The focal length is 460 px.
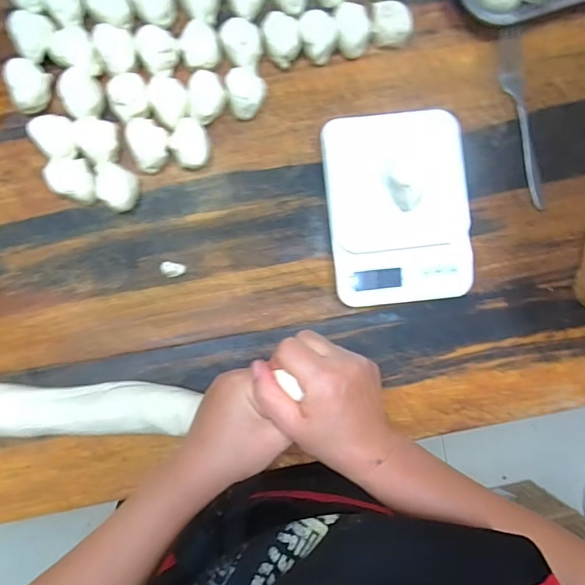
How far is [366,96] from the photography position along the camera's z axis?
52.4cm

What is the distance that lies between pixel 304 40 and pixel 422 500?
46.5cm

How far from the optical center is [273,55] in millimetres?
509

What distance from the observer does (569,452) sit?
139.9 cm

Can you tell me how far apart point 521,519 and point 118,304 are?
0.426m

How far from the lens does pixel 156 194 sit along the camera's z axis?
522mm

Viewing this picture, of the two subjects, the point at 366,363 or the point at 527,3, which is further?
the point at 527,3

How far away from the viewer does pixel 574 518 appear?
1.114m

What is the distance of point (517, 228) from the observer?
1.746 feet

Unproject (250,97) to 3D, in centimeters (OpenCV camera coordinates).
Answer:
(-4.5, -20.6, 49.7)

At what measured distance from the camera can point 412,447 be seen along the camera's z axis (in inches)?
13.73

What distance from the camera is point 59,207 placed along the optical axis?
51.7 centimetres

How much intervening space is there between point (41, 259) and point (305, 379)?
354 mm

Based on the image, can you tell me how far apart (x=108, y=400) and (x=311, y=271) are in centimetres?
25.2

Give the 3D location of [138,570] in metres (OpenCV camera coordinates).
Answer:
(-0.101, 0.183, 0.303)

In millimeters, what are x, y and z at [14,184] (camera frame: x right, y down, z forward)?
(-302, -117, 513)

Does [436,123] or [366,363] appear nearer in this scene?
[366,363]

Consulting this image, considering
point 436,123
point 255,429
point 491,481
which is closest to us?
point 255,429

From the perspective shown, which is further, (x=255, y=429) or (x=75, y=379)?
(x=75, y=379)

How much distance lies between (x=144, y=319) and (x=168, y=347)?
0.130 feet

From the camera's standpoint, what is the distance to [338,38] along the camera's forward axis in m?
0.508

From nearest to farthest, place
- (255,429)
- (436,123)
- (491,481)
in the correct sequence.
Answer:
(255,429) → (436,123) → (491,481)

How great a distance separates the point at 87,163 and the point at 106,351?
202 millimetres
